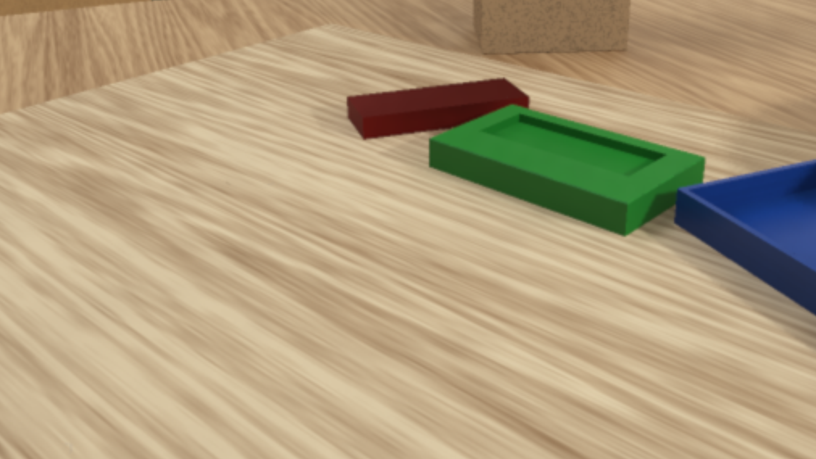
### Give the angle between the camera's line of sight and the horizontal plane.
27°.

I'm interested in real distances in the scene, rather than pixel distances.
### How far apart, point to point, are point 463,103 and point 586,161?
0.08 m.

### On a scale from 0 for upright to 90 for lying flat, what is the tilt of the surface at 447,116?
1°.

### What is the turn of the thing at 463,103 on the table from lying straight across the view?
17°.

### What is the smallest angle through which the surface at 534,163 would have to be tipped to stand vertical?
89°.

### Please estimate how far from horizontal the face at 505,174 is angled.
89°.

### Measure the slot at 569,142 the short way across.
0.03 m.

